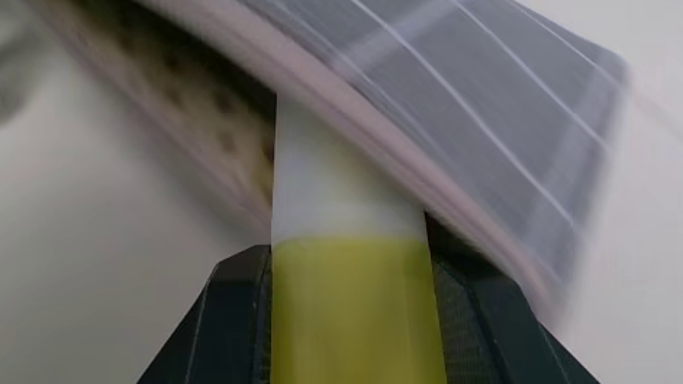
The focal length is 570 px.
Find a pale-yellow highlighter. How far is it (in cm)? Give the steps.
Position in the image: (356, 373)
Edges: (273, 294), (435, 294)
Span in pixels = 435 − 273 = 162 px
Real span ≈ 2.4 cm
Distance from the camera = focal length × real span / span in pixels = 570 × 2.4 / 162 = 8.4 cm
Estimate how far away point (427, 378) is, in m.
0.078
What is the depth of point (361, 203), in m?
0.090
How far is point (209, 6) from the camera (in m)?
0.087
